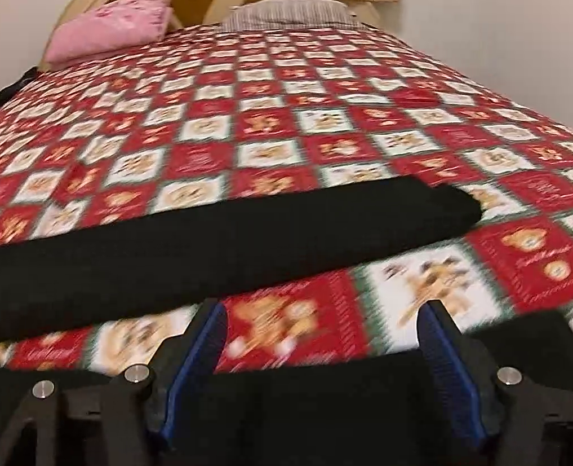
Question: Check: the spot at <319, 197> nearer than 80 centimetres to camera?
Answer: yep

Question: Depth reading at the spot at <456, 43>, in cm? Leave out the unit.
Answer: 163.0

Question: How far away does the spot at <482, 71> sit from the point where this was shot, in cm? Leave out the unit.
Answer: 158.5

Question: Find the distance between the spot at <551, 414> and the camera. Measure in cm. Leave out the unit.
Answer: 5.4

